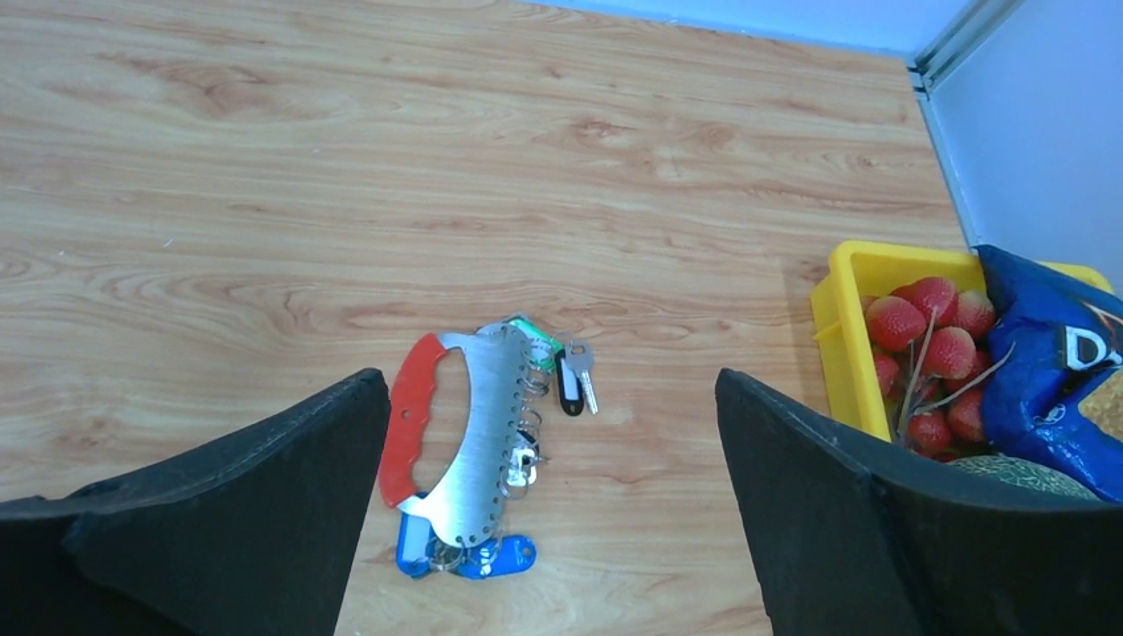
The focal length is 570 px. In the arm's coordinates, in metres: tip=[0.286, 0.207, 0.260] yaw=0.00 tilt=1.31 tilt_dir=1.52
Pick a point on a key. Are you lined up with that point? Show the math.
Key: at (579, 351)
Where the gripper would land, going straight down: (486, 493)
Error right in the picture ≈ 0.063 m
Error up in the picture ≈ 0.103 m
Picture right, in the arm's axes = (cos(yaw), sin(yaw)) = (cos(0.00), sin(0.00)) = (1.000, 0.000)
Picture up, in the arm's axes = (-sin(yaw), cos(yaw)) = (0.000, 1.000)
Move = error right * picture right + error up * picture up = 0.063 * (1.000, 0.000) + 0.103 * (0.000, 1.000) = (0.063, 0.103) m
Goal = tip + move = (0.286, 0.207) + (0.063, 0.103) = (0.349, 0.310) m
Length of the move = sqrt(0.063^2 + 0.103^2) = 0.121 m
Lined up (within 0.02 m)? 0.121 >= 0.02, so no
